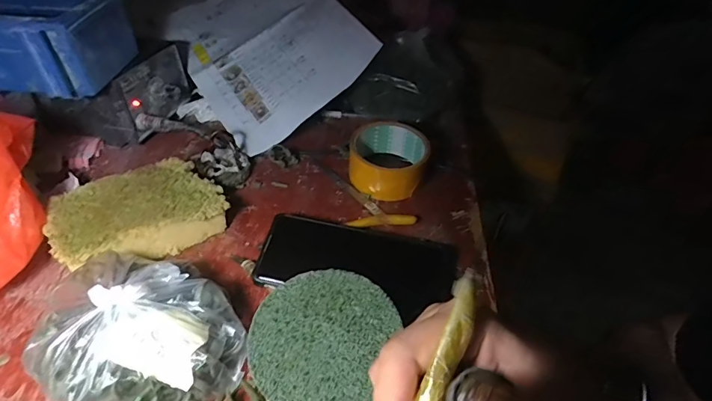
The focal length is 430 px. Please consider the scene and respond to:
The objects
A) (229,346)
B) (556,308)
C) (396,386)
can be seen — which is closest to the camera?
(396,386)

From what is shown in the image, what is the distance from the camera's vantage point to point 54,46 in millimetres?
381

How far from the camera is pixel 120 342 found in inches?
10.65

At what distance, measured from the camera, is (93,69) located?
16.35 inches

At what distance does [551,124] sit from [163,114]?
26.03 inches

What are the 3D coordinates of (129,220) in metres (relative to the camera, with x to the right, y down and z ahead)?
(-0.191, 0.017, 0.361)

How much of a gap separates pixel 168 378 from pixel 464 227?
30.5 cm

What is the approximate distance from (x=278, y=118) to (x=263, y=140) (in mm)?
34

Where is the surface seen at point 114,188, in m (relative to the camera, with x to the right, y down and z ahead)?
(-0.220, -0.011, 0.389)

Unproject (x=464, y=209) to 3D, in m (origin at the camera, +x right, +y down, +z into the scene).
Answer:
(0.119, 0.010, 0.466)

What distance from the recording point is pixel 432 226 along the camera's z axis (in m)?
0.44

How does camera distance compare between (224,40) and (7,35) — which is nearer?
(7,35)

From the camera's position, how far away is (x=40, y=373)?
26.5 centimetres

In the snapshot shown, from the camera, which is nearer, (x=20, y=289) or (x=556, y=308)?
(x=20, y=289)

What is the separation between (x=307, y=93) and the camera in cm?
52.3

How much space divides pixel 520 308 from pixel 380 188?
0.94 meters

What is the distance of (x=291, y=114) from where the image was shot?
0.52 meters

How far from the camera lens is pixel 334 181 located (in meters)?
0.49

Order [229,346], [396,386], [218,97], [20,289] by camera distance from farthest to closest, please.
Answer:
[218,97]
[20,289]
[229,346]
[396,386]

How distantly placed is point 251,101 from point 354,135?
153 mm

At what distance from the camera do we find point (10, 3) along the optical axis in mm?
459

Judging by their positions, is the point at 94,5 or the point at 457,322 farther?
the point at 94,5

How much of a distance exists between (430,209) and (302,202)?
0.452 ft
